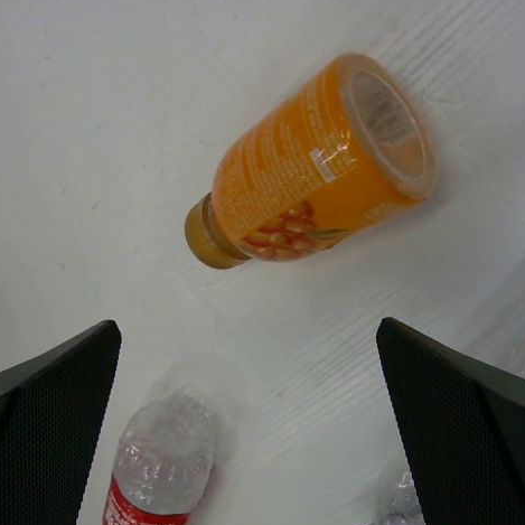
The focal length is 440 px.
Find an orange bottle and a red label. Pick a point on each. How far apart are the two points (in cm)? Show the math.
Orange bottle: pixel (337, 161), depth ≈ 14.7 cm
Red label: pixel (115, 506), depth ≈ 27.7 cm
Offset in the image plane ≈ 21.9 cm
Depth offset = 27.7 - 14.7 = 13.0 cm
Distance = √(offset in the image plane² + depth offset²) = √(21.9² + 13.0²) = 25.5 cm
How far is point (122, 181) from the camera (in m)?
0.284
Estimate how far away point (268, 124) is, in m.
0.169
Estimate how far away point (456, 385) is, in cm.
9.5
